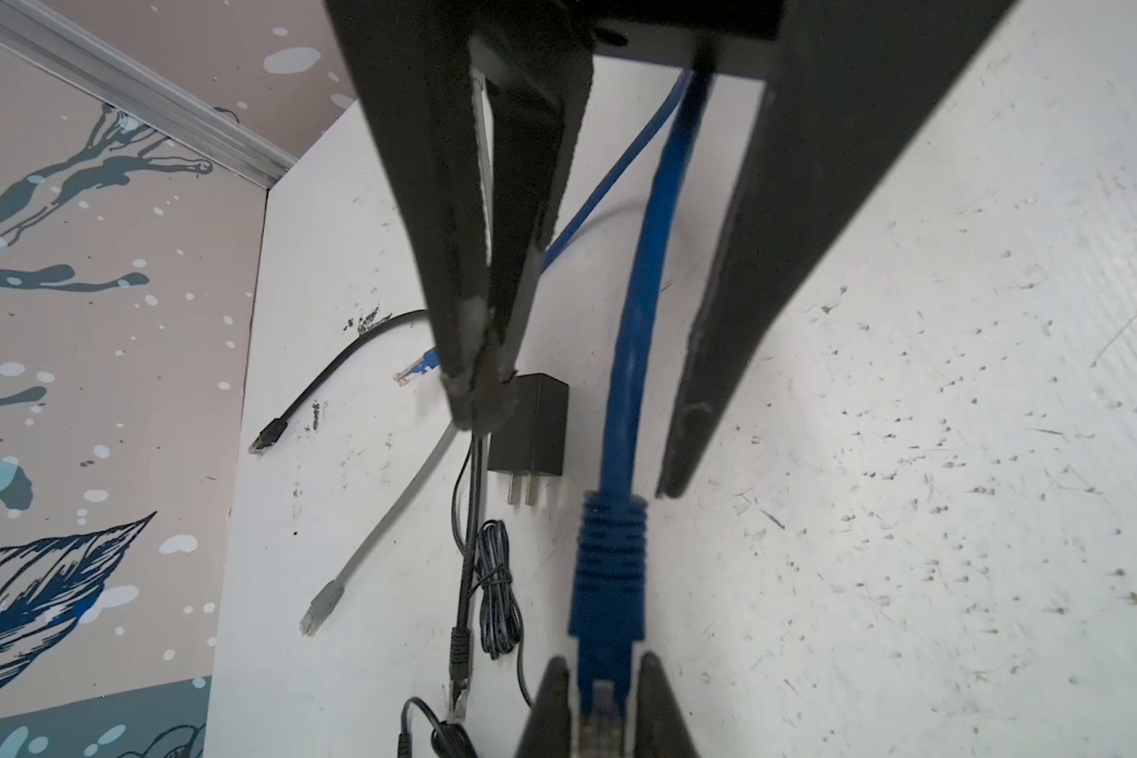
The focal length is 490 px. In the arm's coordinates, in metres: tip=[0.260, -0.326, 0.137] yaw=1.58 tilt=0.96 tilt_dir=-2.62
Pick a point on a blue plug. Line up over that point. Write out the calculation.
Blue plug: at (607, 565)
Where the gripper would land: (779, 624)
Error right in the picture ≈ 0.012 m, after correcting for the viewing angle (in raw pixels, the point is left of the landing spot)
Error up in the picture ≈ 0.019 m
Picture right, in the arm's axes = (cos(yaw), sin(yaw)) = (cos(1.58), sin(1.58)) = (-0.009, 1.000)
Picture up, in the arm's axes = (-sin(yaw), cos(yaw)) = (-1.000, -0.009)
Move = error right × picture right + error up × picture up = 0.012 × (-0.009, 1.000) + 0.019 × (-1.000, -0.009) = (-0.019, 0.012) m
Goal = tip + move = (0.260, -0.326) + (-0.019, 0.012) = (0.241, -0.314) m
Distance to move = √((-0.019)² + 0.012²) = 0.022 m
Already lined up (within 0.02 m)? 0.022 ≥ 0.02, so no
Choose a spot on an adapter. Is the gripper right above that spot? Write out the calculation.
Adapter: at (532, 430)
Where the gripper would land: (779, 624)
Error right in the picture ≈ -0.107 m
Error up in the picture ≈ 0.084 m
Picture right, in the arm's axes = (cos(yaw), sin(yaw)) = (cos(1.58), sin(1.58)) = (-0.009, 1.000)
Picture up, in the arm's axes = (-sin(yaw), cos(yaw)) = (-1.000, -0.009)
Move = error right × picture right + error up × picture up = -0.107 × (-0.009, 1.000) + 0.084 × (-1.000, -0.009) = (-0.083, -0.108) m
Goal = tip + move = (0.260, -0.326) + (-0.083, -0.108) = (0.177, -0.434) m
Distance to move = √((-0.083)² + (-0.108)²) = 0.136 m
Lined up (within 0.02 m)? 0.136 ≥ 0.02, so no
